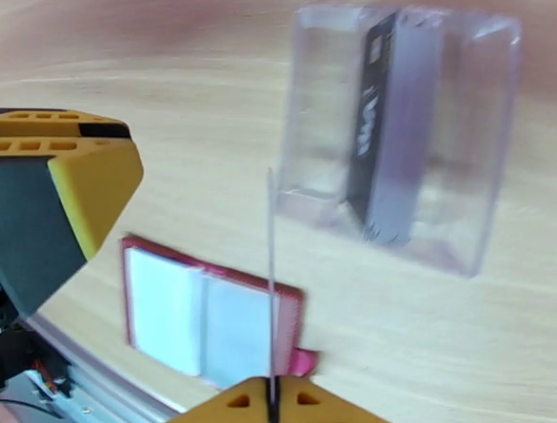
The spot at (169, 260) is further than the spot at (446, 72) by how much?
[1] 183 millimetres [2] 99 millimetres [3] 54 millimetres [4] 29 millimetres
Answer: [2]
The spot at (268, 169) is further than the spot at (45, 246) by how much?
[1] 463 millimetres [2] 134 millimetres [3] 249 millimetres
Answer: [2]
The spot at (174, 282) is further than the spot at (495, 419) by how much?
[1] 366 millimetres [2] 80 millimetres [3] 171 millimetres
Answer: [2]
